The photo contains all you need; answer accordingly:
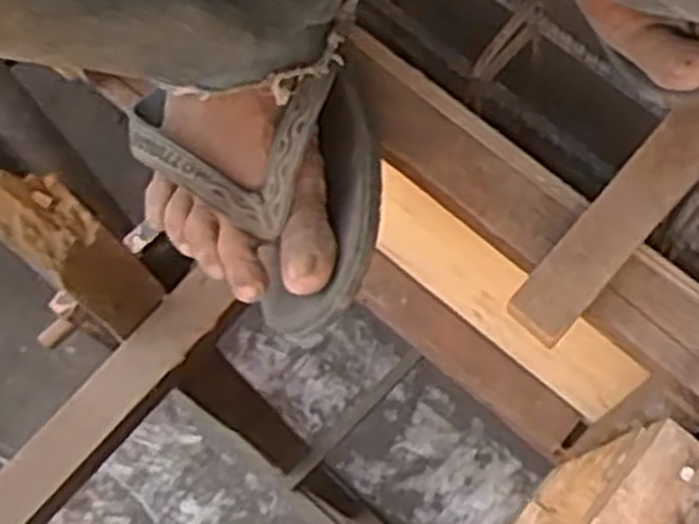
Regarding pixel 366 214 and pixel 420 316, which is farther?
pixel 420 316

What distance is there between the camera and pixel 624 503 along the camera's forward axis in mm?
446

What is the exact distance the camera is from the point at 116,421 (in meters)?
0.892

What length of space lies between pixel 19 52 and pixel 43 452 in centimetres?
62.9

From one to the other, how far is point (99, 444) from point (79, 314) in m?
0.127

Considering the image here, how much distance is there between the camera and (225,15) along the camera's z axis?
0.407 m

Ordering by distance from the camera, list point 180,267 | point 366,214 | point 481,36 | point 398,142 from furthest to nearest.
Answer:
point 180,267, point 481,36, point 398,142, point 366,214

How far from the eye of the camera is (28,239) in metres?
0.711

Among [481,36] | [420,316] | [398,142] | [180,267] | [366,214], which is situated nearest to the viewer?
[366,214]

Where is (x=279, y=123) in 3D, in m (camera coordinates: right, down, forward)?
(-0.033, -0.066, 0.458)

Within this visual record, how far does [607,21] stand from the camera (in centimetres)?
48.1

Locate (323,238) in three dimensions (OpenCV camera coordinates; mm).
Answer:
(-12, -12, 465)

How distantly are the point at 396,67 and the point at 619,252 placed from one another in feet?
0.524

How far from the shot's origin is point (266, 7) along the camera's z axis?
16.89 inches

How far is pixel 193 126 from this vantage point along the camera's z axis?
0.476 meters

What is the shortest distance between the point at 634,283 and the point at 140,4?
27.5 cm

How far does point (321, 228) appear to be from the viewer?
472 millimetres

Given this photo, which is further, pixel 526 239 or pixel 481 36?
pixel 481 36

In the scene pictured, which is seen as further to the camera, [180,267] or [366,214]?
[180,267]

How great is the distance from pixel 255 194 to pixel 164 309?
467 millimetres

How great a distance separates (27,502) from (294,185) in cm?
54.5

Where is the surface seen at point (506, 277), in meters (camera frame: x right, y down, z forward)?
(0.115, 0.011, 0.689)

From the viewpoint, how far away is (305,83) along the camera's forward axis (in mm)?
461
